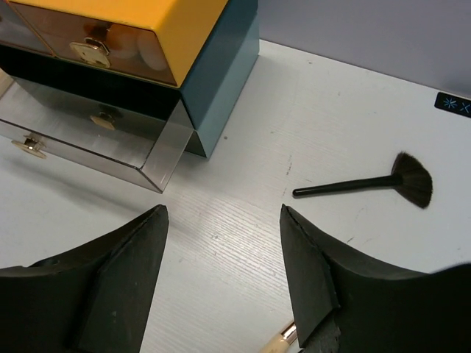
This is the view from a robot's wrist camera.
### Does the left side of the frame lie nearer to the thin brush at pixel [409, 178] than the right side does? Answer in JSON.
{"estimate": "no"}

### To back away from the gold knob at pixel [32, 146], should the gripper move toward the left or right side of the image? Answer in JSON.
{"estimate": "right"}

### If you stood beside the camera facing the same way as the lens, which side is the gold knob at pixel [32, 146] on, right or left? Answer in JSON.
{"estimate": "left"}

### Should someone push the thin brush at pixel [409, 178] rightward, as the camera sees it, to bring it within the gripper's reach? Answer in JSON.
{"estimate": "no"}

